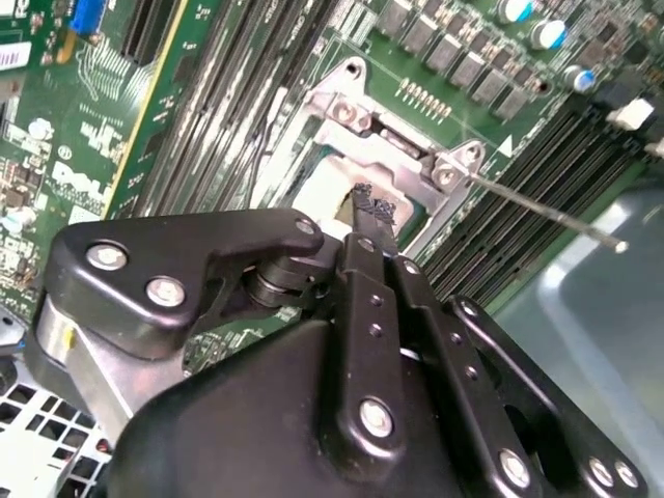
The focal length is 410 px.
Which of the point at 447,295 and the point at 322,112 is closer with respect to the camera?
the point at 322,112

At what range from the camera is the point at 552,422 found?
0.295 ft

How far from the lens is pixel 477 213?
6.65 inches

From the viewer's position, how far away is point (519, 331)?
183mm

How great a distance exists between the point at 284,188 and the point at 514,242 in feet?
0.329

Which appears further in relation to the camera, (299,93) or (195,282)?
(299,93)

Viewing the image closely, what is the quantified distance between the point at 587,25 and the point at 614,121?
1.32 inches

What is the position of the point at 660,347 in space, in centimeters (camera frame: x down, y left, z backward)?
(3.2, -10.6, -13.0)

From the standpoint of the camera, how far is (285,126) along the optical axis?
156 mm

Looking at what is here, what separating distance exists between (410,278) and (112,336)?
0.078 metres

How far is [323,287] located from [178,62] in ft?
0.273

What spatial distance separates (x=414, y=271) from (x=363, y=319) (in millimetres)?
44

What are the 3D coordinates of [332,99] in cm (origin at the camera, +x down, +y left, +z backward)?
(-5.4, -0.1, -15.0)

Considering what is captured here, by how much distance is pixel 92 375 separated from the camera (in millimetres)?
66

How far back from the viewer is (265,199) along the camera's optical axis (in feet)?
0.560

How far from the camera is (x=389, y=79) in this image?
0.147 metres

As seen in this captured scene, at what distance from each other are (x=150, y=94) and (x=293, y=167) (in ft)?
0.191

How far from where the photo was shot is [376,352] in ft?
0.250

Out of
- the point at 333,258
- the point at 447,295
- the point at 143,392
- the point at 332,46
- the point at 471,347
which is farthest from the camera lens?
the point at 447,295

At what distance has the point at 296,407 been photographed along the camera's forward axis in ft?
0.214

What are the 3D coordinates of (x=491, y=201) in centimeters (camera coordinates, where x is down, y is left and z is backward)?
(-1.8, -6.4, -16.5)

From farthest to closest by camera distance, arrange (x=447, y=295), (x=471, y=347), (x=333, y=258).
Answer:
(x=447, y=295)
(x=333, y=258)
(x=471, y=347)

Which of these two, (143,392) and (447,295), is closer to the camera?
(143,392)
